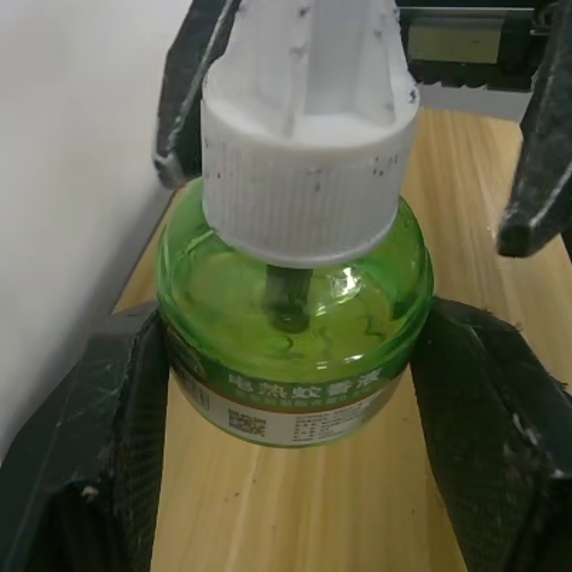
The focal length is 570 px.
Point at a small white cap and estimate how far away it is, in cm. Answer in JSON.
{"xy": [309, 106], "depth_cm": 5.7}
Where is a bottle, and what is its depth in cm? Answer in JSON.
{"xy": [293, 265], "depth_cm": 6.7}
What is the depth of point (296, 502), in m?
0.233
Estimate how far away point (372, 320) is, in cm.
7.5
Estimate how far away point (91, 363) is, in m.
0.071
